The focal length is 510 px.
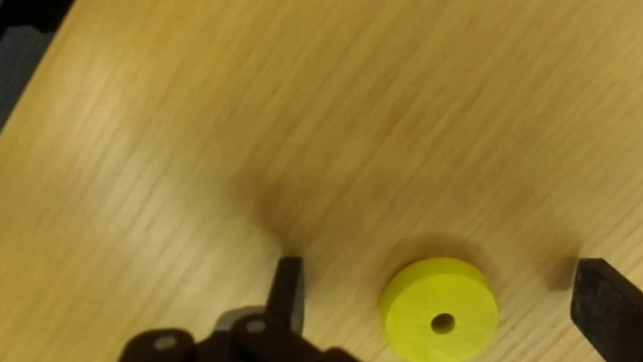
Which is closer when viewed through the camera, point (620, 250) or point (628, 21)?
point (628, 21)

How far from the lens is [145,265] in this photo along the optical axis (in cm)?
15.8

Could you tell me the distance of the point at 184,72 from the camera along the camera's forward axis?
0.137m

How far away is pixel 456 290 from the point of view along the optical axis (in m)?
0.150

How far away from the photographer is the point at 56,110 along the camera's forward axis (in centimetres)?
14.1

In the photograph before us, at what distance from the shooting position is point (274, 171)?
147 millimetres

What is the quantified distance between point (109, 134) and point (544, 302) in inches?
5.64

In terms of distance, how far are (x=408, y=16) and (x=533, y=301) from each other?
0.100 m

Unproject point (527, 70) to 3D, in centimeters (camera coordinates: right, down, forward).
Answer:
(5.6, -3.0, 13.7)

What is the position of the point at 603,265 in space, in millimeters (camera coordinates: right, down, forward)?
(82, 25, 143)

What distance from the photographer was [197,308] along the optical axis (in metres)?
0.163

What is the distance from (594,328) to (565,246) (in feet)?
0.086

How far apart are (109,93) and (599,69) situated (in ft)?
0.433

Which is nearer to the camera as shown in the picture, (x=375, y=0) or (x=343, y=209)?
(x=375, y=0)

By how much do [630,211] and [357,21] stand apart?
3.97 inches

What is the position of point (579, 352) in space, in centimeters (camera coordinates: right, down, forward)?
(9.0, 6.0, 17.0)

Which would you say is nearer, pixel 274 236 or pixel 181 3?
pixel 181 3

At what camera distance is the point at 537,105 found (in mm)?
140

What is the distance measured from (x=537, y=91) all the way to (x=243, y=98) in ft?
0.264

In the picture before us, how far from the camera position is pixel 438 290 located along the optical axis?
0.151 m

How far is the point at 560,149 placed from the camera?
0.145m
